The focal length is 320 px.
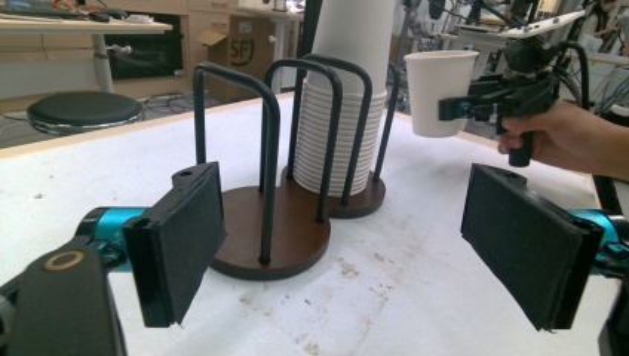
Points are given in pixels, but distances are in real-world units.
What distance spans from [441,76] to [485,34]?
1519mm

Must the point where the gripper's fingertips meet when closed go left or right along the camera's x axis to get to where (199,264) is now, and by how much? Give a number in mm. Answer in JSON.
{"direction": "left", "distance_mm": 40}

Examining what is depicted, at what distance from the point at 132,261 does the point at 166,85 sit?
2.952m

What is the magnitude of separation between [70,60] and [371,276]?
2298 millimetres

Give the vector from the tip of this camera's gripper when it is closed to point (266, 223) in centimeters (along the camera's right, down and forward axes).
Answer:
(-4.0, 2.1, 8.8)

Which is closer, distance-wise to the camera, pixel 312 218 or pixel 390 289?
pixel 390 289

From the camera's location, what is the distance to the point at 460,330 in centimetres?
20.2

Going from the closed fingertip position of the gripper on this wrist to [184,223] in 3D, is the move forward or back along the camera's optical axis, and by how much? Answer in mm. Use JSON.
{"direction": "back", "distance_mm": 37}

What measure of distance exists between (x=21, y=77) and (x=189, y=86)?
47.15 inches

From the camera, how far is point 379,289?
0.223 metres

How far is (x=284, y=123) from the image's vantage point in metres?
0.510

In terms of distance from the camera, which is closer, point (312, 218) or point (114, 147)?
point (312, 218)

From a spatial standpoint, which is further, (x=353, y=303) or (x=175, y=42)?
(x=175, y=42)

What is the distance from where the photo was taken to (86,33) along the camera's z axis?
1.252 m

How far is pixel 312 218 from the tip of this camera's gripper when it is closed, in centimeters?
15.7

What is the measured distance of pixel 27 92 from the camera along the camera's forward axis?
5.902ft

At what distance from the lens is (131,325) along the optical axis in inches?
6.97

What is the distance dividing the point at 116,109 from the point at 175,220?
1.205 meters

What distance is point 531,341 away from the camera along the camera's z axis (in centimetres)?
20.0

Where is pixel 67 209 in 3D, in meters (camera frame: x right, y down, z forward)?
(-0.199, 0.026, 0.257)

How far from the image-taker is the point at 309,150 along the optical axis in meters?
0.294

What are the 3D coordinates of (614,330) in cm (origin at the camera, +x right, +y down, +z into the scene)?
(5.8, 2.9, 6.2)

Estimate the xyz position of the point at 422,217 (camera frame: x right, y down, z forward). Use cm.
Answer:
(10.5, 3.8, 31.5)

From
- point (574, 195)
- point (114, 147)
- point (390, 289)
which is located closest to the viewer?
point (390, 289)

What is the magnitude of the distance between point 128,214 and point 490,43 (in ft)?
6.200

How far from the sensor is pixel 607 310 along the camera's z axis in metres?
0.232

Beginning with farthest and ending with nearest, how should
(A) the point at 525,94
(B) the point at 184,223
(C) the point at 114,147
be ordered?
(C) the point at 114,147
(A) the point at 525,94
(B) the point at 184,223
